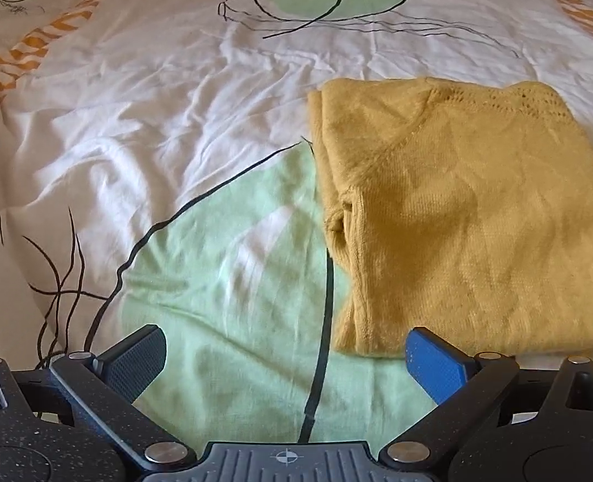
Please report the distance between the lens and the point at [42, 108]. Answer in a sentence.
From where the picture was taken, the point at [42, 108] is about 361 millimeters away.
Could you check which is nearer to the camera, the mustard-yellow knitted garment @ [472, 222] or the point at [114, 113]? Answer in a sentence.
Between the mustard-yellow knitted garment @ [472, 222] and the point at [114, 113], the one more in the foreground is the mustard-yellow knitted garment @ [472, 222].
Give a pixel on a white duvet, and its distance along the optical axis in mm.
[125, 157], 281 millimeters
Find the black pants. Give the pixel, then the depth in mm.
I can't tell, because I don't see any black pants.
